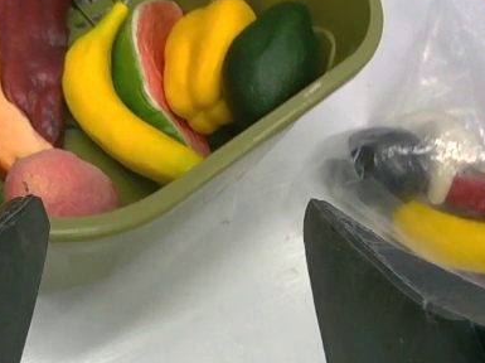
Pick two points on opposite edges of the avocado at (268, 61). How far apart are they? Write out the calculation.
True span ~ 6.9 cm
Edge pixels: (226, 92), (313, 29)
Span in the image = sqrt((313 - 226)**2 + (92 - 29)**2) = 107 px
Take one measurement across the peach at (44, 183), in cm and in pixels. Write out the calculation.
True span ~ 5.9 cm
Edge pixels: (5, 183), (112, 183)
Span in the image = 112 - 5 = 107 px
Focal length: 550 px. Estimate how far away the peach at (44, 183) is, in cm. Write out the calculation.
Distance from the camera = focal length * true span / span in the image = 550 * 5.9 / 107 = 30.3 cm
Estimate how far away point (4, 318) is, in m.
0.117
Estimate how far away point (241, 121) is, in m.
0.326
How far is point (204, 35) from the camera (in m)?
0.366
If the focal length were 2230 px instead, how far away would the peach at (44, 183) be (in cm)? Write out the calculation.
Distance from the camera = focal length * true span / span in the image = 2230 * 5.9 / 107 = 123.0 cm
